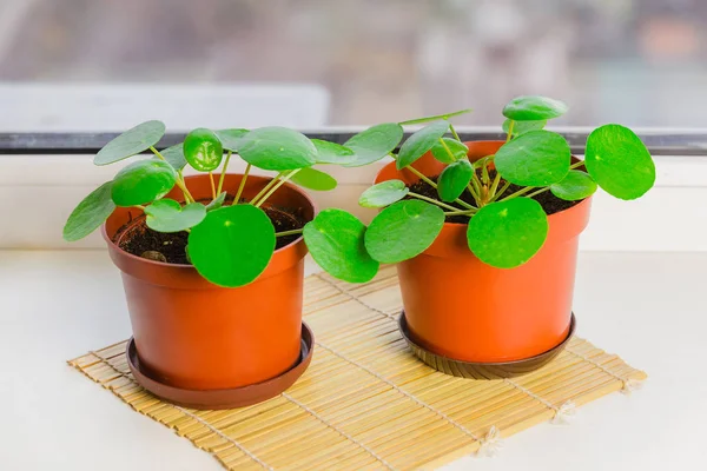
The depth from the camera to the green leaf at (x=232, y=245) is 30 in.
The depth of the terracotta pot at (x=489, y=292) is 33 in.
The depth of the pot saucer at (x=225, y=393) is 33 in.
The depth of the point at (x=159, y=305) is 32 in.
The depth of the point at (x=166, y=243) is 33 in.
